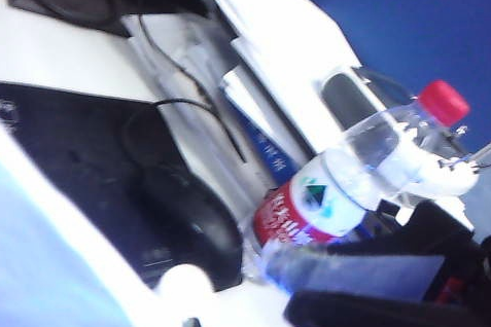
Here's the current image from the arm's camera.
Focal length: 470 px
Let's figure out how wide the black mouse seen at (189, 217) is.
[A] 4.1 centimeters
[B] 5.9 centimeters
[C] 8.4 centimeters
[B] 5.9 centimeters
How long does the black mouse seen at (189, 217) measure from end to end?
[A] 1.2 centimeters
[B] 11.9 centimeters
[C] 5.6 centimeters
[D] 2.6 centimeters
[B] 11.9 centimeters
